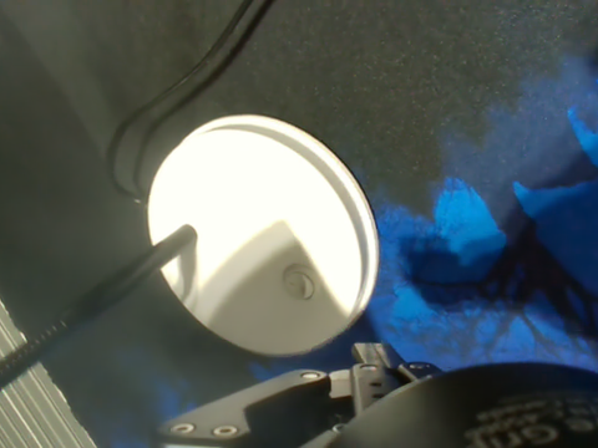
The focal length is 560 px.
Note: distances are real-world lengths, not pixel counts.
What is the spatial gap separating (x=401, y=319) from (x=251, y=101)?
0.147 m

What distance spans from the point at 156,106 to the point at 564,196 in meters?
0.227

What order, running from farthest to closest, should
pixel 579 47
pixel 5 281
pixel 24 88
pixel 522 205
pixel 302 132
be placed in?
pixel 5 281, pixel 24 88, pixel 302 132, pixel 522 205, pixel 579 47

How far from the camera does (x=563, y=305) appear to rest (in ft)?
0.904

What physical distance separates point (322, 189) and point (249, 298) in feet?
0.274

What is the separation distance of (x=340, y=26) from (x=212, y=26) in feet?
0.241

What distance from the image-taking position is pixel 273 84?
29.9 centimetres

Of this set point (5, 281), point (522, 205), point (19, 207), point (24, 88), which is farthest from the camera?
point (5, 281)

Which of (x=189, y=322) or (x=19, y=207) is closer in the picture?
(x=189, y=322)

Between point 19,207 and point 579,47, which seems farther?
point 19,207

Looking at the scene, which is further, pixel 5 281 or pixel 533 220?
pixel 5 281

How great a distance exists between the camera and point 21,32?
36.0 cm

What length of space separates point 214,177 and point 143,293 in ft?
0.453

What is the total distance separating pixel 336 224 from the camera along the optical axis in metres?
0.289

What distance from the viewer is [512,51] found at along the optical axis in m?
0.245

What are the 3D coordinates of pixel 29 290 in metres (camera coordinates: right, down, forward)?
(-0.225, 0.056, 0.464)

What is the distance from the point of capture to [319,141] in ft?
0.981

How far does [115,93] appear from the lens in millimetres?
347

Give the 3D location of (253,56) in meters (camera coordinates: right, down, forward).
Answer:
(-0.024, -0.089, 0.298)

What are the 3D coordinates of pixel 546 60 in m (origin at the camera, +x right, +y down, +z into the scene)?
(0.103, -0.069, 0.241)

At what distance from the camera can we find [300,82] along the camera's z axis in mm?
292

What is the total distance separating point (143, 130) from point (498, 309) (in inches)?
9.04

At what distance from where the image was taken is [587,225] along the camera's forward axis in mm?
258
